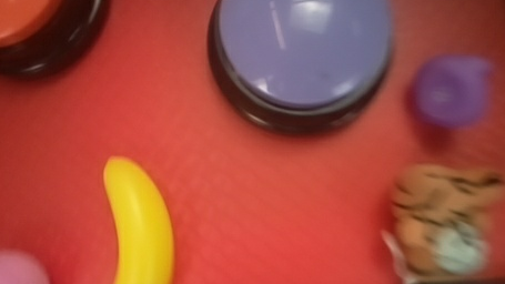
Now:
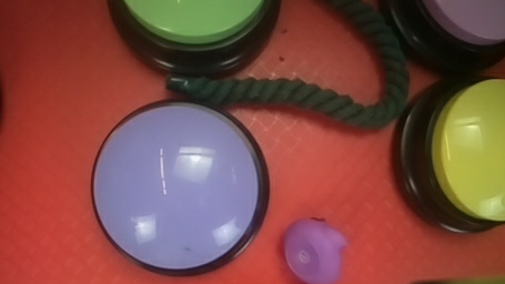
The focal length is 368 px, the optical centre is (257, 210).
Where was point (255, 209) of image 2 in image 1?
[388, 32]
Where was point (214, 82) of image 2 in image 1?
out of view
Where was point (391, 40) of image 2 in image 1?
out of view
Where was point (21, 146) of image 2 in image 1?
[132, 24]
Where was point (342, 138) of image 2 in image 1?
out of view
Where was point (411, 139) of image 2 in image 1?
out of view
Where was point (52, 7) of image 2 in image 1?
out of view
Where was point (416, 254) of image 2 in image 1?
out of view
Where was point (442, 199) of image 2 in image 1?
out of view
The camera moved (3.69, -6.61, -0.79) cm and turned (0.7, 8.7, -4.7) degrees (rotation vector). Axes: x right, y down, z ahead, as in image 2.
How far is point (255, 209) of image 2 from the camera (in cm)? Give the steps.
Match in image 1: (388, 32)
Lens distortion: small
With the camera's turn undone = (388, 32) rotated by (-0.7, -8.7, 4.7) degrees = (340, 54)
Shift in y = 54 - 209 = -155 px
Pixels from centre = 54 - 210 = -156 px
Depth = (focal length × move down - pixels from centre × move ahead) / shift = (368 × (-6.61) - (-156) × (-0.79)) / (-155) = (-2432.48 - 123.24) / (-155) = -2555.72 / (-155) = 16.5 cm
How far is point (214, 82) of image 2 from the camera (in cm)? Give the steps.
Match in image 1: out of view, so can't triangulate
Depth by eye ≈ 17.9 cm
